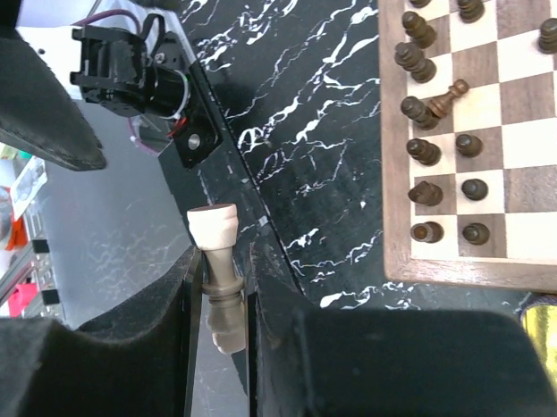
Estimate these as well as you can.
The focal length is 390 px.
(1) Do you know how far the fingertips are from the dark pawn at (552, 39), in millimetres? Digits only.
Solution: 253
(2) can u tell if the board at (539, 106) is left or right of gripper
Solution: right
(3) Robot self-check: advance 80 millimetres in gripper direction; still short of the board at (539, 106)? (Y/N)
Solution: Y
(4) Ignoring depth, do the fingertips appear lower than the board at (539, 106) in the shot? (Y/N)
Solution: Y
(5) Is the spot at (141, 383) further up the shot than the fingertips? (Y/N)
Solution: N
